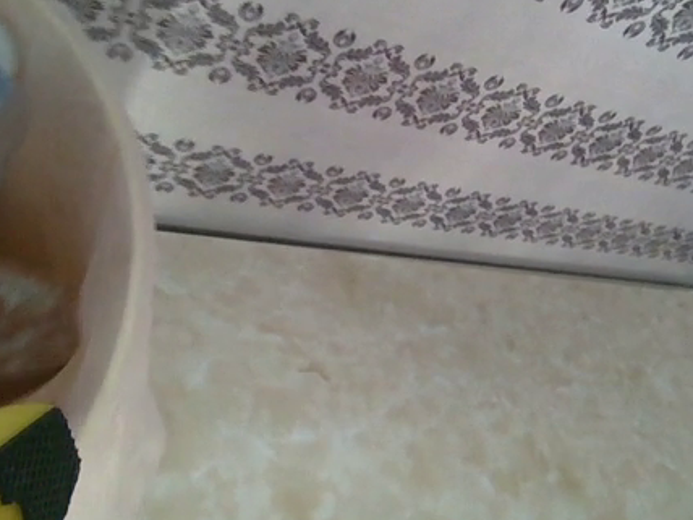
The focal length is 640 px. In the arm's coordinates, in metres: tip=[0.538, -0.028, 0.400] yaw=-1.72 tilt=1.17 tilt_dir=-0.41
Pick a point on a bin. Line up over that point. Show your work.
Bin: at (119, 237)
Going straight down, the gripper lands: below the picture
Error right in the picture ≈ -0.037 m
Error up in the picture ≈ 0.076 m
Picture right, in the arm's axes = (cos(yaw), sin(yaw)) = (cos(-1.72), sin(-1.72)) = (-0.149, -0.989)
Picture up, in the arm's axes = (-sin(yaw), cos(yaw)) = (0.989, -0.149)
Move = error right · picture right + error up · picture up = -0.037 · (-0.149, -0.989) + 0.076 · (0.989, -0.149) = (0.081, 0.025) m
New position = tip + move = (0.538, -0.028) + (0.081, 0.025) = (0.619, -0.003) m
Length of the move = √(0.081² + 0.025²) = 0.085 m
Lined up before moving (within 0.02 m)? 0.085 ≥ 0.02, so no
